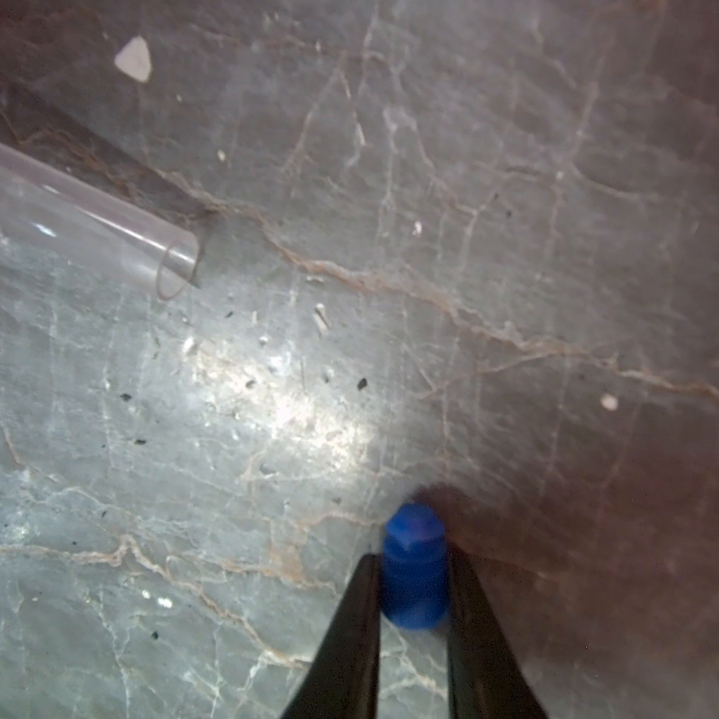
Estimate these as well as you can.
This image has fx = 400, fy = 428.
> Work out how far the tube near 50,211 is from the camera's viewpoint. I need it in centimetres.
10.0 centimetres
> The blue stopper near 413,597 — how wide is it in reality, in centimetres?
1.4 centimetres
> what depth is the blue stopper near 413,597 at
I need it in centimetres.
8.7 centimetres
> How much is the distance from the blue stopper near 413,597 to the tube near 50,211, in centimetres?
12.2 centimetres
